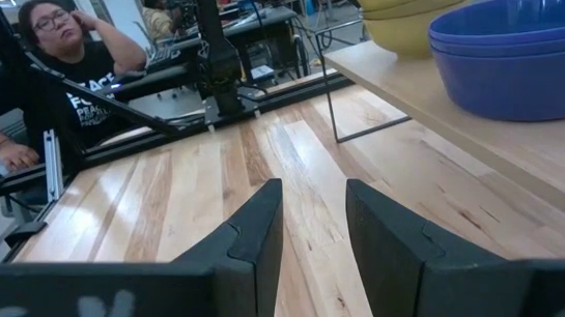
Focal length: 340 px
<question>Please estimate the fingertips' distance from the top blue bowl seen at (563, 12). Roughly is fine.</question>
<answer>26 centimetres</answer>
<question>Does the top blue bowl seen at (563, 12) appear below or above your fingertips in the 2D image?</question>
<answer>above</answer>
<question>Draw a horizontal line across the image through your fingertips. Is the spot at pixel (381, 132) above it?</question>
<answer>yes</answer>
